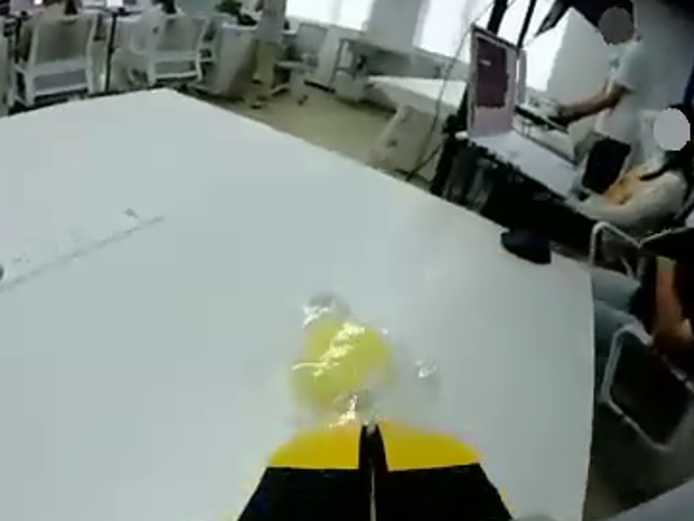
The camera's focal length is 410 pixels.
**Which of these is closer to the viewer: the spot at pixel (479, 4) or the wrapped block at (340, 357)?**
the wrapped block at (340, 357)

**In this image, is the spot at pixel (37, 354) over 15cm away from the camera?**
yes

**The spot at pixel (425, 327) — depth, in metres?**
0.449m

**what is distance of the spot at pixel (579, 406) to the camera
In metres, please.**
0.382m

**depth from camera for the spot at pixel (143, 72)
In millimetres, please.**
2544mm

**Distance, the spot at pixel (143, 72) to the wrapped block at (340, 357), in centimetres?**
305.9cm

